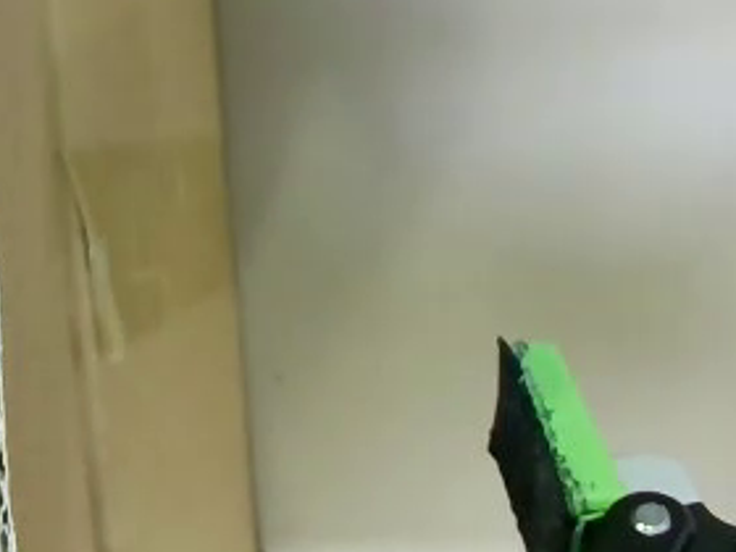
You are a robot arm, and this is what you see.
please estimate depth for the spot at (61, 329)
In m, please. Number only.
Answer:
0.189
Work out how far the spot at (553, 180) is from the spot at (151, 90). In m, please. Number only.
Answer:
0.118
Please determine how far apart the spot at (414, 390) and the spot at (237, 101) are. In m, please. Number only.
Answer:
0.106
